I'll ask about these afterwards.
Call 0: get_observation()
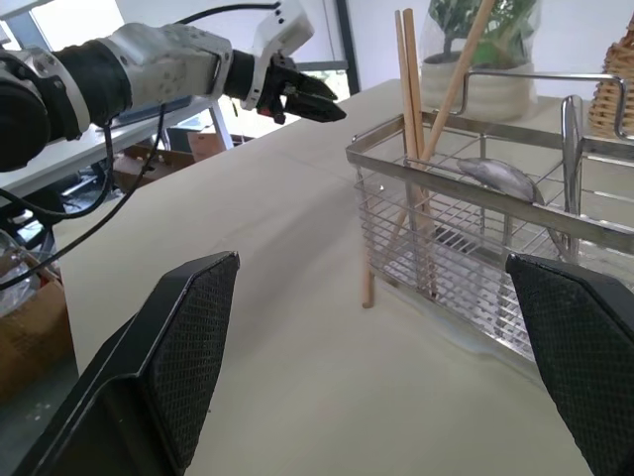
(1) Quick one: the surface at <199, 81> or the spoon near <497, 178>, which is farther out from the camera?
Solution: the surface at <199, 81>
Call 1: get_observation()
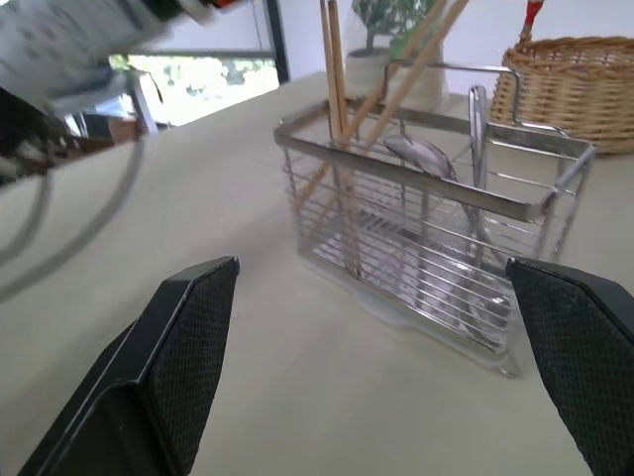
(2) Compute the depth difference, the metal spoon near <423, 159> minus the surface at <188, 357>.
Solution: 15.6cm
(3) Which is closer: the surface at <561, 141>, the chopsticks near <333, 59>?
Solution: the surface at <561, 141>
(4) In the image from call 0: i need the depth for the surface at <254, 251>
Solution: 45.9cm
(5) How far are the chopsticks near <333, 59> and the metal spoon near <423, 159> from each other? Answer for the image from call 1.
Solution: 16.3cm
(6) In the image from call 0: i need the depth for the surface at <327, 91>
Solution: 44.1cm
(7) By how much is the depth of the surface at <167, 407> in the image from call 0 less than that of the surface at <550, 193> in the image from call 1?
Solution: 13.4cm
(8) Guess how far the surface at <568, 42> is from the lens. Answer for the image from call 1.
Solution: 63.7cm
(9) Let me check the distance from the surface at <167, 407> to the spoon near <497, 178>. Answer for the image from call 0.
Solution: 20.1cm
